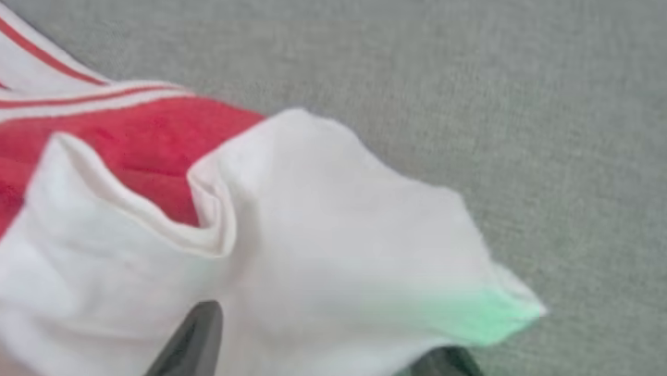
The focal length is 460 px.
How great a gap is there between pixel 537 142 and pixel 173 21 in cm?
14.1

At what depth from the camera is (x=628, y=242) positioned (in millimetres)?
151

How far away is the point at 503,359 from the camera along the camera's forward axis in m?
0.132

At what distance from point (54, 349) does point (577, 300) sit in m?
0.144

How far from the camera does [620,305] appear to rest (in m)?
0.141

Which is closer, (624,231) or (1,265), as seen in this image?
(1,265)

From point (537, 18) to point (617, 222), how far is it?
0.088m

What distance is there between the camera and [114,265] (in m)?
0.094

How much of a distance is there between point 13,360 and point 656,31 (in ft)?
0.805

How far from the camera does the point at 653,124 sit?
0.565ft

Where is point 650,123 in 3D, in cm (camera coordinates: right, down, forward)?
(11.3, -2.3, 17.2)

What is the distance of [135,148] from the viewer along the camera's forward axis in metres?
0.122

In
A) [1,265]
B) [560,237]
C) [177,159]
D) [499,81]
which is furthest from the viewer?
[499,81]

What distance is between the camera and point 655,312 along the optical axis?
14.1 centimetres

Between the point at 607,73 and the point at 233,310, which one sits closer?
the point at 233,310

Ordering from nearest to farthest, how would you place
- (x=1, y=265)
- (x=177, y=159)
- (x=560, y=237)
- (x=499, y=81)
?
1. (x=1, y=265)
2. (x=177, y=159)
3. (x=560, y=237)
4. (x=499, y=81)

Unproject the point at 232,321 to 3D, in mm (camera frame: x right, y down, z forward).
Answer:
(-24, 32, 105)

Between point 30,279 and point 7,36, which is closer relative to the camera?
point 30,279

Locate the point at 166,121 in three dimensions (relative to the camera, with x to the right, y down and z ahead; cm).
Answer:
(-4.6, -1.8, 12.6)

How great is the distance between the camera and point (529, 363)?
133 mm

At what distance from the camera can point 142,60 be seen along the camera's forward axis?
6.67 inches

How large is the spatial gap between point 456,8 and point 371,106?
6.0 cm

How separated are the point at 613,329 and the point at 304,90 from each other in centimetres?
12.5
